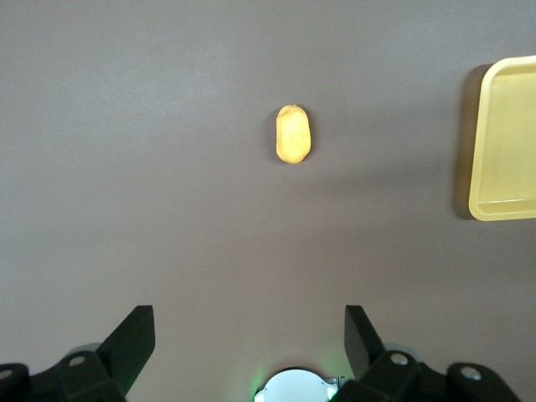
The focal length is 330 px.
Q: What gripper opening do I need for the pale yellow potato at [293, 140]? No need to be exact. Reply in plain English.
A: Approximately 5 centimetres.
Q: How long is the pale yellow potato at [293, 140] at its longest point? No need to be exact. Reply in plain English.
A: I'd say 9 centimetres.
Q: Depth of the pale yellow potato at [293, 140] from the viewer? No need to be exact. Reply in plain English.
A: 51 centimetres, roughly.
